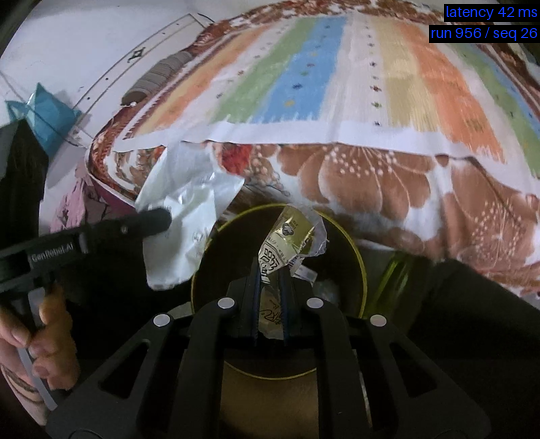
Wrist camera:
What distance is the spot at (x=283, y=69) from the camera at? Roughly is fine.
approximately 388 mm

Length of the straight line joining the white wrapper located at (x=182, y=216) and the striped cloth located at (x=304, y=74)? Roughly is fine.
approximately 377 mm

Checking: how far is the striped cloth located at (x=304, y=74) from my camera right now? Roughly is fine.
approximately 352 mm

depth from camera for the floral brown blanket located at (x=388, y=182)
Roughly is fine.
approximately 211 mm

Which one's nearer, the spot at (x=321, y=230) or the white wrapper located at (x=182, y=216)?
the spot at (x=321, y=230)

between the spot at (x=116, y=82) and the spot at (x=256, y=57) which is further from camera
the spot at (x=116, y=82)

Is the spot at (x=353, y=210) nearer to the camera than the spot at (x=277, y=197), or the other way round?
the spot at (x=353, y=210)

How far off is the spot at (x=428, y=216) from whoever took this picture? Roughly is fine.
approximately 203 mm

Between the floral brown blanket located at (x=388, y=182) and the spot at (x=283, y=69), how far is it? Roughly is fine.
approximately 356 mm

